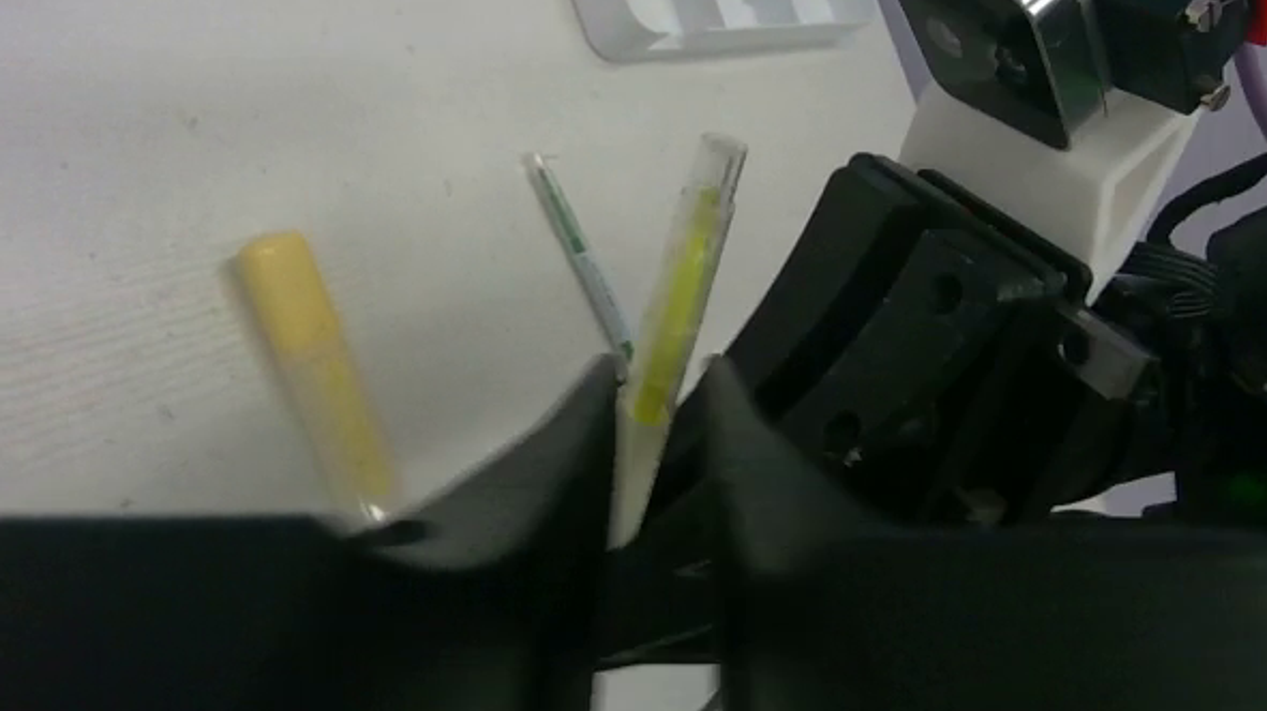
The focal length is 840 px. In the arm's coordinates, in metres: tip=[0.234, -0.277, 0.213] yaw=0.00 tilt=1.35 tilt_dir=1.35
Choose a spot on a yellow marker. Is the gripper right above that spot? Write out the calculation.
Yellow marker: pixel (318, 369)
Spot straight below the gripper: (262, 526)
Offset right in the picture ≈ 0.004 m
Offset up in the picture ≈ 0.053 m
Picture right, in the arm's axes = (cos(yaw), sin(yaw)) = (cos(0.00), sin(0.00)) = (1.000, 0.000)
Picture up, in the arm's axes = (-sin(yaw), cos(yaw)) = (0.000, 1.000)
Move = offset right · picture right + offset up · picture up = 0.004 · (1.000, 0.000) + 0.053 · (0.000, 1.000) = (0.004, 0.053) m
New position = tip + move = (0.234, -0.277) + (0.004, 0.053) = (0.238, -0.224) m
Length of the move = √(0.004² + 0.053²) = 0.053 m
Lined up (within 0.02 m)? 0.053 ≥ 0.02, so no
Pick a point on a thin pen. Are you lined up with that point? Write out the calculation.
Thin pen: pixel (579, 253)
Spot straight below the gripper: (262, 526)
Offset right in the picture ≈ 0.118 m
Offset up in the picture ≈ 0.138 m
Picture right, in the arm's axes = (cos(yaw), sin(yaw)) = (cos(0.00), sin(0.00)) = (1.000, 0.000)
Picture up, in the arm's axes = (-sin(yaw), cos(yaw)) = (0.000, 1.000)
Move = offset right · picture right + offset up · picture up = 0.118 · (1.000, 0.000) + 0.138 · (0.000, 1.000) = (0.118, 0.138) m
New position = tip + move = (0.234, -0.277) + (0.118, 0.138) = (0.352, -0.139) m
Length of the move = √(0.118² + 0.138²) = 0.182 m
Lined up (within 0.02 m)? 0.182 ≥ 0.02, so no
